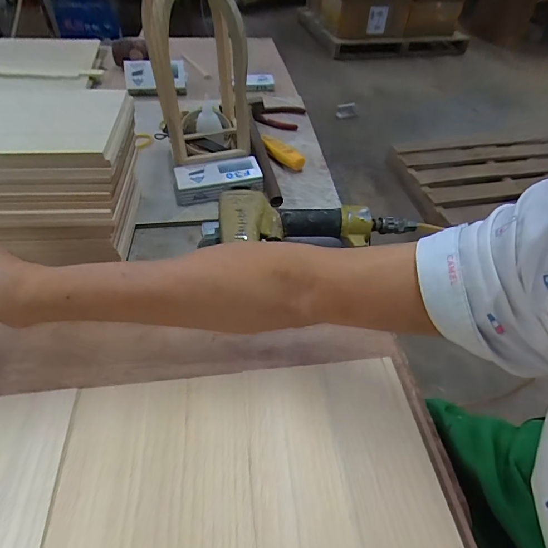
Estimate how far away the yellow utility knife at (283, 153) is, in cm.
63.8
